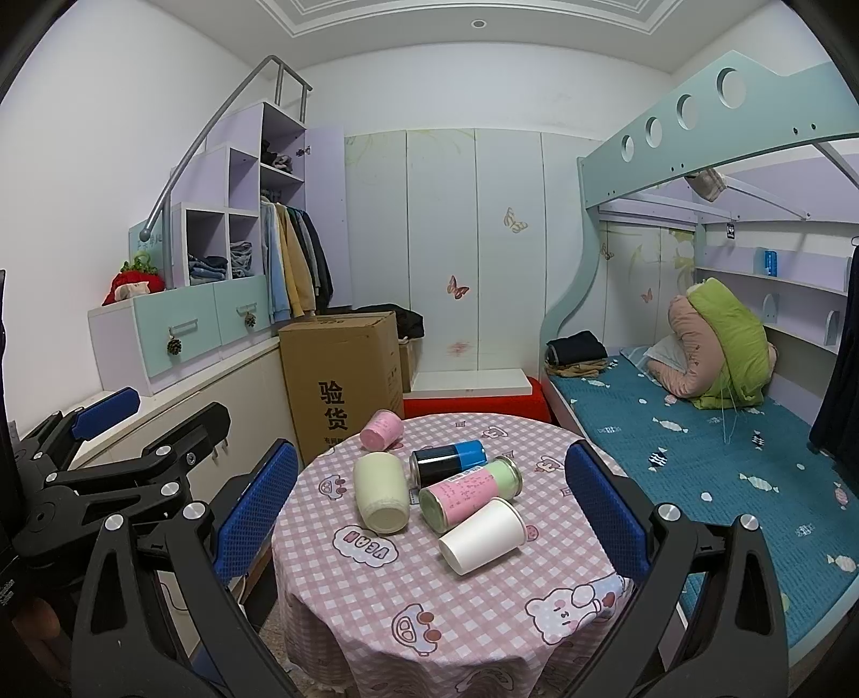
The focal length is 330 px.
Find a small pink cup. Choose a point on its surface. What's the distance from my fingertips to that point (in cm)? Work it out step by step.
Where the fingertips would meet: at (431, 441), depth ≈ 12.9 cm
Small pink cup: at (381, 429), depth ≈ 59.3 cm
Ahead = object depth - fingertip depth = 59.3 - 12.9 = 46.4 cm
Right of the fingertips ≈ -8.7 cm
Down from the fingertips ≈ 11.0 cm
Total distance = √(ahead² + right² + down²) = √(46.4² + (-8.7)² + 11.0²) = 48.5 cm
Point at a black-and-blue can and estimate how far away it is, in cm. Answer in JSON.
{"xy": [448, 460], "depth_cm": 46.9}
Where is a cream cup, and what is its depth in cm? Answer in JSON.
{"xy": [379, 499], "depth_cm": 37.8}
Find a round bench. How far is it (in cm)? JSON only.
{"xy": [457, 633], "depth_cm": 23.8}
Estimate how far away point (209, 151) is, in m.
0.97
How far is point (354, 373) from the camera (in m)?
1.25
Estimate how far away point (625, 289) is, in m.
1.73
